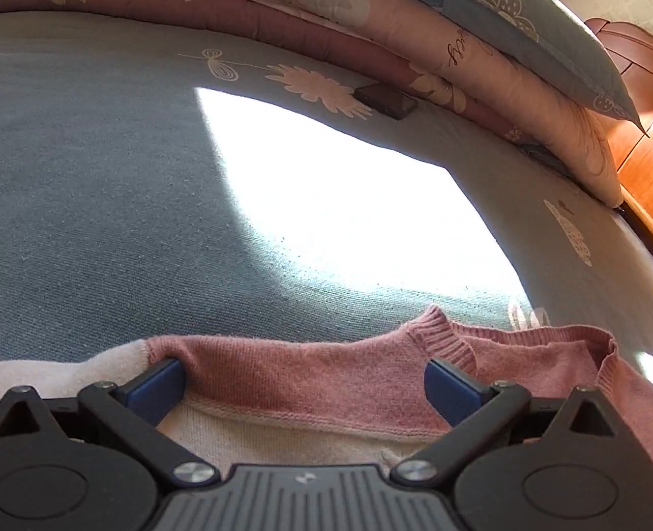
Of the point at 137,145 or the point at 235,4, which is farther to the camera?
the point at 235,4

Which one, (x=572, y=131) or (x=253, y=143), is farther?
(x=572, y=131)

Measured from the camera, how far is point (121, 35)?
40.3cm

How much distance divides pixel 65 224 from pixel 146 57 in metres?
0.306

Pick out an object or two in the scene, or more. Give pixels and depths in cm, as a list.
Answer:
- ribbed collar (441,329): 19.9 cm
- blue patterned sheet (80,212): 17.7 cm

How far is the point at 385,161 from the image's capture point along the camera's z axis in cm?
36.0

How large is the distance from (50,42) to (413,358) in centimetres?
53.9

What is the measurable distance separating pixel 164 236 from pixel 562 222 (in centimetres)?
52.1

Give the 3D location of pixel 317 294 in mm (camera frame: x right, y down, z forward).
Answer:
(-5, 15, 205)

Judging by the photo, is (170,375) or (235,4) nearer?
(170,375)

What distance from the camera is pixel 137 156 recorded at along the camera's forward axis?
22.8cm

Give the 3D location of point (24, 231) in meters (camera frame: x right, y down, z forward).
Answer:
(-0.158, -0.018, 0.152)

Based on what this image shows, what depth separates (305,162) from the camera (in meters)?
0.298

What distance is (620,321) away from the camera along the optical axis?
13.68 inches

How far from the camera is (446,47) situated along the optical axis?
0.545 metres

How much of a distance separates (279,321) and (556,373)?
20.0 centimetres

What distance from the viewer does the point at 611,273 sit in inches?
17.36

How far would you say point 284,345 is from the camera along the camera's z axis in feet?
0.525
